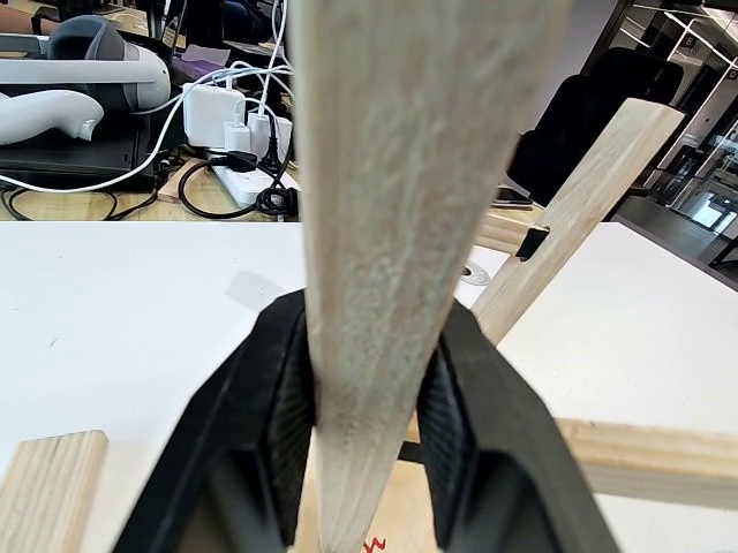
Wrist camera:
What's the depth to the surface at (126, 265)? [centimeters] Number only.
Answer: 30.9
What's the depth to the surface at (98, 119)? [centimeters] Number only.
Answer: 42.6
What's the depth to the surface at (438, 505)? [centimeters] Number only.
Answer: 6.4
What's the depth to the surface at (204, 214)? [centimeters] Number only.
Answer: 41.2
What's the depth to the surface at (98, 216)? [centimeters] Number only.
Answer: 36.3
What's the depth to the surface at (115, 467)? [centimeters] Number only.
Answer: 18.8
